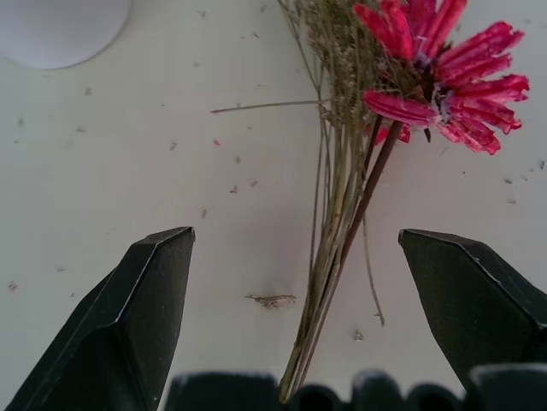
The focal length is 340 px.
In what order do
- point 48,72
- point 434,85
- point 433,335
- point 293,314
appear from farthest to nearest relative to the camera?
point 48,72 > point 293,314 > point 434,85 > point 433,335

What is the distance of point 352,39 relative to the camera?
134 mm

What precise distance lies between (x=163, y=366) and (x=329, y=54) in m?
0.130

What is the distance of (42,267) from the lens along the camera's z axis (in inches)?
5.99

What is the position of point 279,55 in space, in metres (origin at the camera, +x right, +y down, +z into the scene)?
(0.005, -0.077, 0.174)

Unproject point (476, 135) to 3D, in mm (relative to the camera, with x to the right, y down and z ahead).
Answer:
(73, -24, 118)

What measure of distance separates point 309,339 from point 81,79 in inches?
6.65

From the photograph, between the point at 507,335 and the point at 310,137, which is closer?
the point at 507,335

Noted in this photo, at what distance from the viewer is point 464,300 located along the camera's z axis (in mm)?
74

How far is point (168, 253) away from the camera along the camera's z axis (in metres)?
0.082

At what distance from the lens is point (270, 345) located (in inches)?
5.54

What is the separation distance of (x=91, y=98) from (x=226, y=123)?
71 millimetres

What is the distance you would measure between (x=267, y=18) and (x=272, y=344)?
0.533 feet

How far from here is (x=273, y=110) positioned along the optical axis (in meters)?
0.167

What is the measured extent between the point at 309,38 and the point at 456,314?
138 millimetres

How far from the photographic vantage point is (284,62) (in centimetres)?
17.3

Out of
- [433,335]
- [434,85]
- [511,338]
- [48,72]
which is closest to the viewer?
[511,338]

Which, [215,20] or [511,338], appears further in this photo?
[215,20]

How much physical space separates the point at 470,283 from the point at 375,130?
77 millimetres

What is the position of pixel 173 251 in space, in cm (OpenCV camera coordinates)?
(-2.4, 1.2, 8.5)

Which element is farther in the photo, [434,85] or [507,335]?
[434,85]

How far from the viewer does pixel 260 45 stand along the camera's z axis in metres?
0.175

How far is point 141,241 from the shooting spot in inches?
3.20
